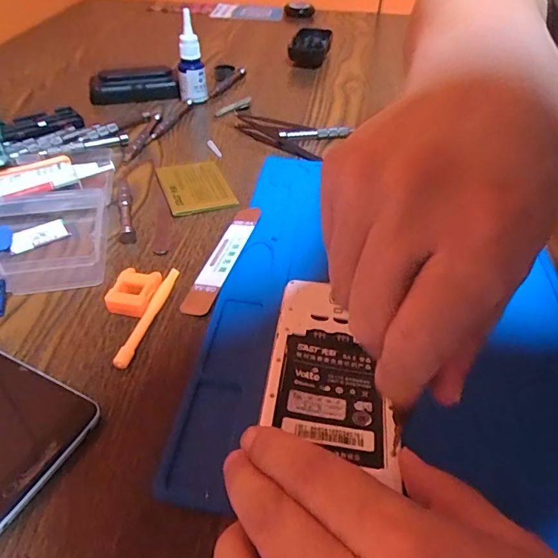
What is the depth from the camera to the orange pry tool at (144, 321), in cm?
28.3
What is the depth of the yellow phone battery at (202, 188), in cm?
39.4
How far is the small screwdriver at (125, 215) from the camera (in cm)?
36.8
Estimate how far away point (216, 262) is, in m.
0.326
